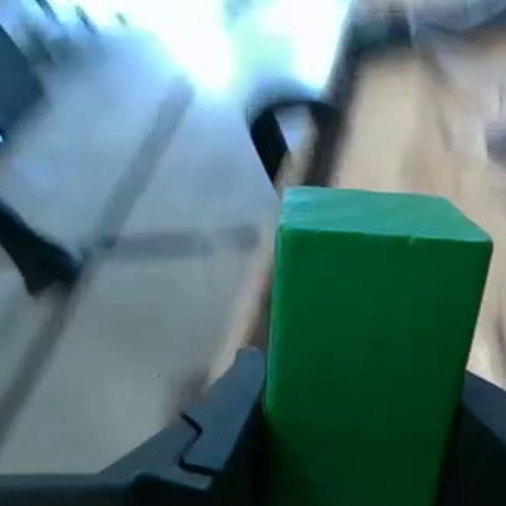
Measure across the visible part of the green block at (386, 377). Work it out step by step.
Real size: about 2.9 cm
Opposite edges: (266, 367), (460, 384)
Size in pixels = sqrt((460 - 266)^2 + (384 - 367)^2) = 195 px
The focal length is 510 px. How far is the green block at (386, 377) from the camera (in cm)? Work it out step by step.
Depth = focal length * real size / size in pixels = 510 * 2.9 / 195 = 7.6 cm
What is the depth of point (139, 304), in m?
1.80
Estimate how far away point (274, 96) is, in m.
0.49
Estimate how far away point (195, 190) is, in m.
2.11
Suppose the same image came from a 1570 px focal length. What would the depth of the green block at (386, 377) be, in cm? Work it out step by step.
Depth = focal length * real size / size in pixels = 1570 * 2.9 / 195 = 23.3 cm
